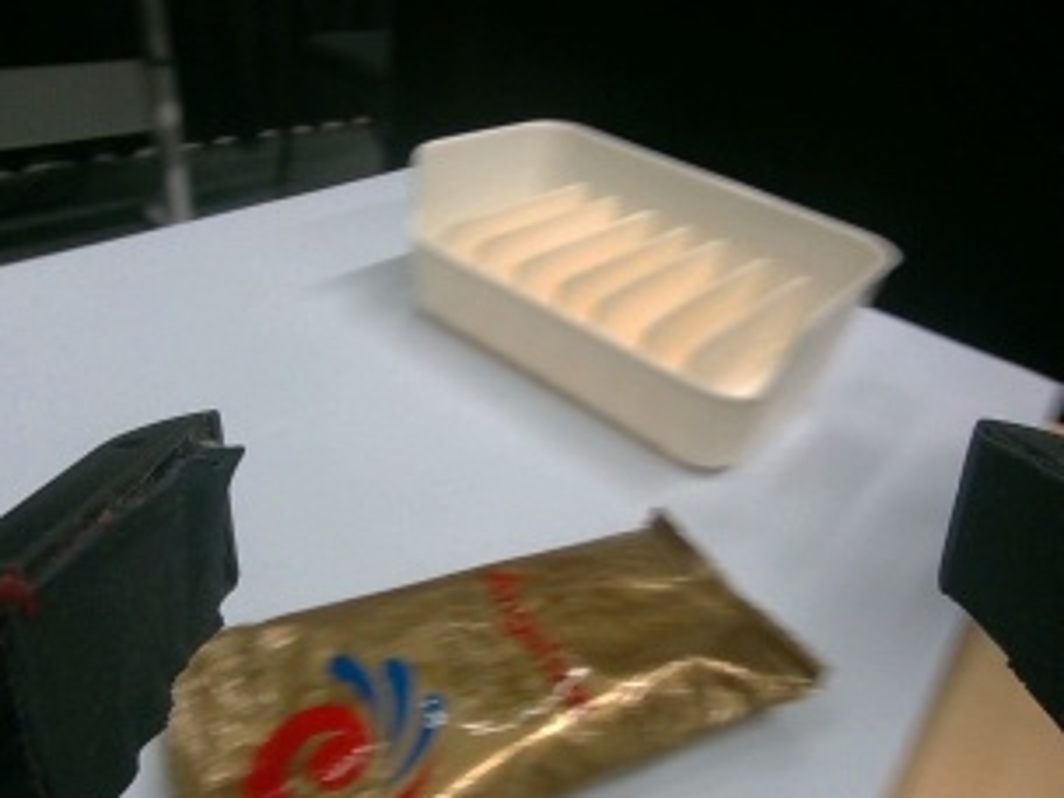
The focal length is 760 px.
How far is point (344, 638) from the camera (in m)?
0.235
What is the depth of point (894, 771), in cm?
25.8
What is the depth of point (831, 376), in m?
0.457
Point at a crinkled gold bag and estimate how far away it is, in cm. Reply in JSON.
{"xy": [400, 712], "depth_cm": 21.6}
